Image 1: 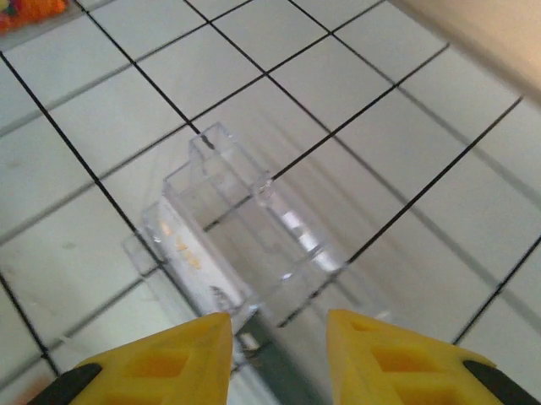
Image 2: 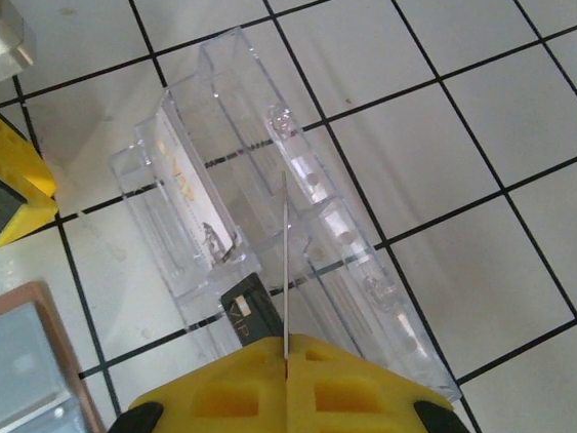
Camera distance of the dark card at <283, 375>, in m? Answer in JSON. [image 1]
{"value_m": 0.191}
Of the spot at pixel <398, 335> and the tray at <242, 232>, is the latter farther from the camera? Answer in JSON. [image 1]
{"value": true}
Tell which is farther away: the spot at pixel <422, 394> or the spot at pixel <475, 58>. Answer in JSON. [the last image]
{"value": "spot at pixel <475, 58>"}
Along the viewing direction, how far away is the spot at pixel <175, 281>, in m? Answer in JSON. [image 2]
{"value_m": 0.264}
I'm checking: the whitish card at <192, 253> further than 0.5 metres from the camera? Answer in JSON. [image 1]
{"value": false}
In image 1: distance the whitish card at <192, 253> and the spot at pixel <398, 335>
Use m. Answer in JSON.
{"value_m": 0.162}
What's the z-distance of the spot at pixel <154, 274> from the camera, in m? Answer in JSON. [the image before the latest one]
{"value_m": 0.266}
